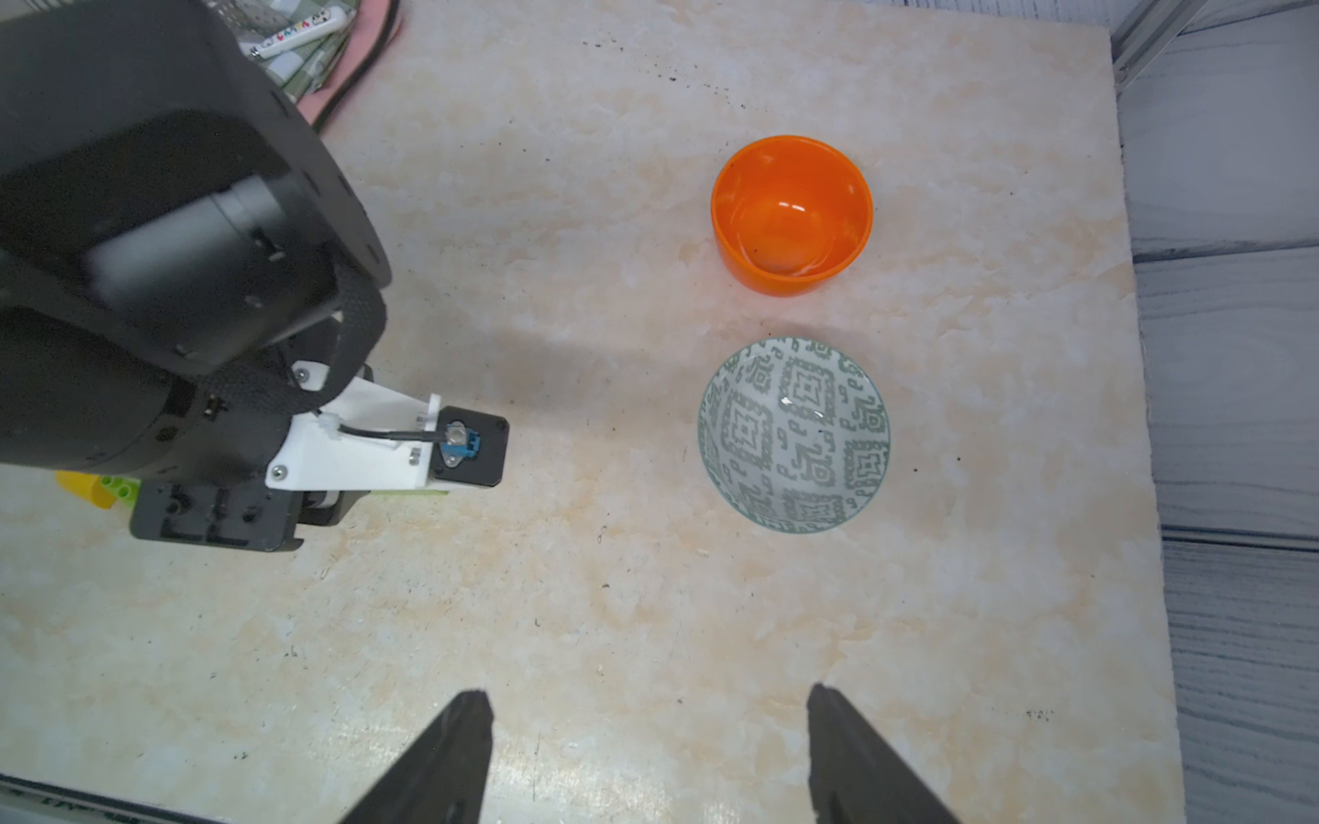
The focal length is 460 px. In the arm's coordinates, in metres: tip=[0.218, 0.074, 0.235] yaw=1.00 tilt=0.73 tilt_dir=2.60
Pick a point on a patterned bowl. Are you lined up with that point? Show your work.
Patterned bowl: pixel (790, 419)
Going straight down, the gripper lands at: (659, 612)
Error right in the picture ≈ 0.088 m
Error up in the picture ≈ 0.118 m
Picture right, in the arm's axes = (cos(yaw), sin(yaw)) = (cos(1.00), sin(1.00)) = (0.540, 0.841)
Picture up, in the arm's axes = (-sin(yaw), cos(yaw)) = (-0.841, 0.540)
Move = error right × picture right + error up × picture up = 0.088 × (0.540, 0.841) + 0.118 × (-0.841, 0.540) = (-0.052, 0.138) m
Target = tip + move = (0.218, 0.074) + (-0.052, 0.138) = (0.166, 0.212) m
Length of the move = √((-0.052)² + 0.138²) = 0.147 m
Lined up (within 0.02 m)? 0.147 ≥ 0.02, so no
